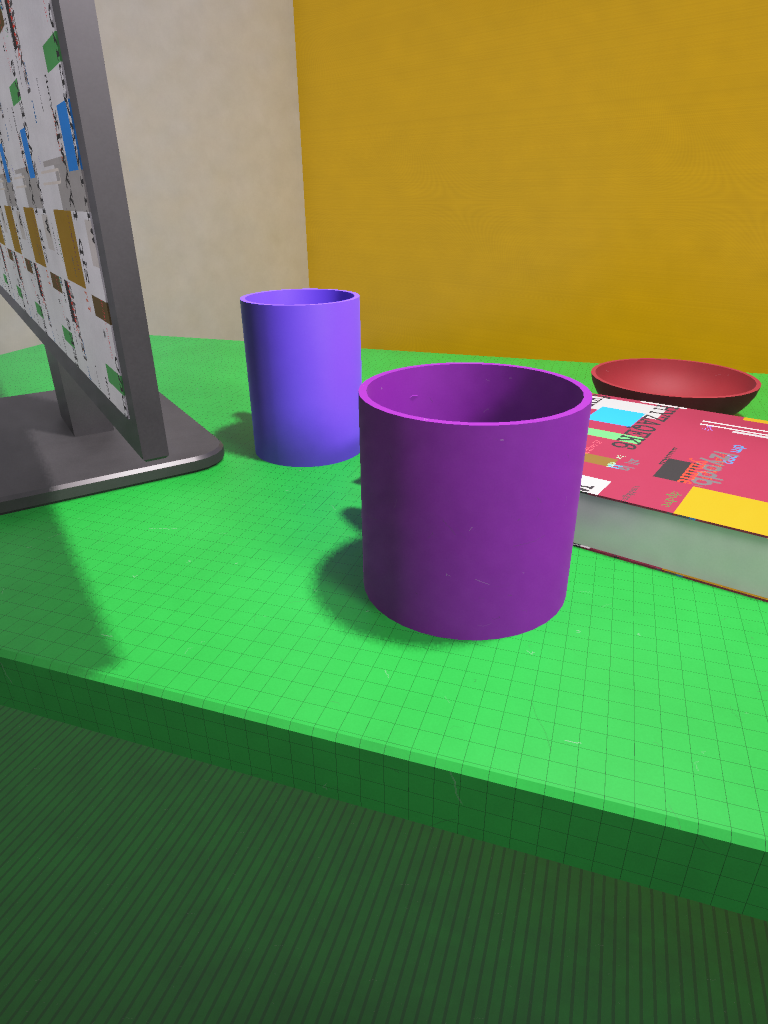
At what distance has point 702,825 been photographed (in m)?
0.17

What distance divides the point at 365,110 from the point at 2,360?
3757 millimetres

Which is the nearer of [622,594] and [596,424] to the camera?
[622,594]

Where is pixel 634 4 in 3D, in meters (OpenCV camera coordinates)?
(1.036, -2.098, 2.695)

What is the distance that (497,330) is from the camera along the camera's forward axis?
3.64 meters

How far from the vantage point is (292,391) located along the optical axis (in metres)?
0.39

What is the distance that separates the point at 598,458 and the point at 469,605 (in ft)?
0.45

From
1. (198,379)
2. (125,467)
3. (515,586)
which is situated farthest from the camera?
(198,379)

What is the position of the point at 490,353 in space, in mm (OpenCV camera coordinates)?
(608, -905, 3724)

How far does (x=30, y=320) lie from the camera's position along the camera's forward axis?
1.292ft

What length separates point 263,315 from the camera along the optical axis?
1.217 ft

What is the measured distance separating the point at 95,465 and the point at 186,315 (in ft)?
12.62

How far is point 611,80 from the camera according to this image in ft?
9.34

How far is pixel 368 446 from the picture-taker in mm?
241

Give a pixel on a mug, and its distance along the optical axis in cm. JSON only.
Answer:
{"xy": [470, 495], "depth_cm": 22.1}

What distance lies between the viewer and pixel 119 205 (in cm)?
17.4

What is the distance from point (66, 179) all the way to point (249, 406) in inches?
13.05

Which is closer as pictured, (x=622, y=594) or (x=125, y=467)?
(x=622, y=594)
